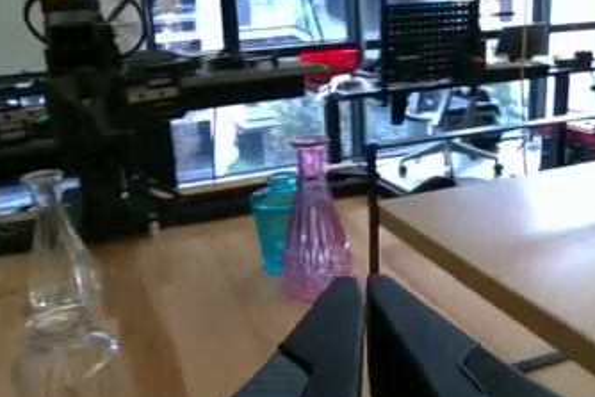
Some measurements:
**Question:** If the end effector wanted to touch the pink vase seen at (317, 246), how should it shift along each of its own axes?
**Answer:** 0.1 centimetres left, then 16.9 centimetres down, then 38.4 centimetres forward

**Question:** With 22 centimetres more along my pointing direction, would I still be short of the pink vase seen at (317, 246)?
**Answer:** yes

